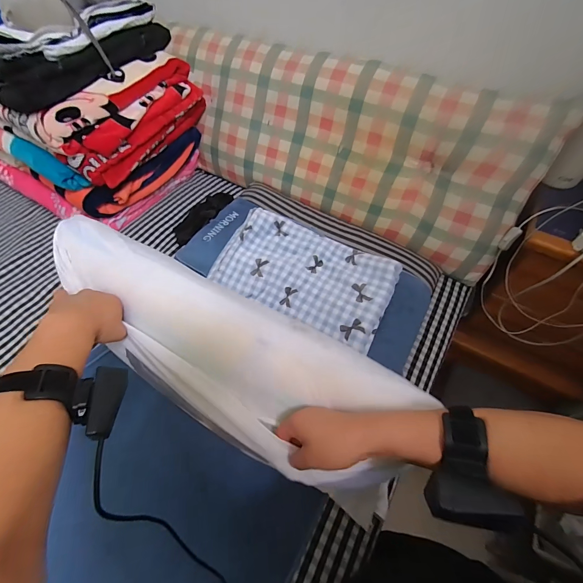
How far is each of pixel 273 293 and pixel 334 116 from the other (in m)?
0.548

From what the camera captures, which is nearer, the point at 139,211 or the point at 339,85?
the point at 339,85

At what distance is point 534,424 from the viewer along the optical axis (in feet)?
0.847

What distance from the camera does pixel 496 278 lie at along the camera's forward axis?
0.829 meters

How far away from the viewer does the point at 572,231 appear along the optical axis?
2.289 feet

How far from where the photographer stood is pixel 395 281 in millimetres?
744

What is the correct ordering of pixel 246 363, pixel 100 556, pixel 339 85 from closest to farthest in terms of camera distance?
pixel 246 363
pixel 100 556
pixel 339 85

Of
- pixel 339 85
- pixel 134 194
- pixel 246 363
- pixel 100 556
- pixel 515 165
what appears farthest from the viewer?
pixel 134 194

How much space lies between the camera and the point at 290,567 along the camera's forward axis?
1.693 ft

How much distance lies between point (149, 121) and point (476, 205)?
936 millimetres

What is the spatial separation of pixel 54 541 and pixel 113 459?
0.130m

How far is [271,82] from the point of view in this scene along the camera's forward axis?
0.886 meters

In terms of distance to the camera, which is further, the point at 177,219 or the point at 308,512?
the point at 177,219

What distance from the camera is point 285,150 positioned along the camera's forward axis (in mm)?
954

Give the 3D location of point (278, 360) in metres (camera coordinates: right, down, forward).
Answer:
(-0.017, 0.092, 0.392)

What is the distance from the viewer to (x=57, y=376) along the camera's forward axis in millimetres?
282

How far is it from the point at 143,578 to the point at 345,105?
1.151 m

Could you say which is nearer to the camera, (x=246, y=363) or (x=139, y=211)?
(x=246, y=363)

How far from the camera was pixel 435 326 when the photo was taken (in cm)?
80.1

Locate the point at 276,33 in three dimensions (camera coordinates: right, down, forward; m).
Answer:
(-0.051, -0.908, 1.034)

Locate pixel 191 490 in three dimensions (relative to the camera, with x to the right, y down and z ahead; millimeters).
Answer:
(-200, 397, 585)

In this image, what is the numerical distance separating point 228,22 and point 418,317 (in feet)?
3.837

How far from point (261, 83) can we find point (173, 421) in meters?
0.975
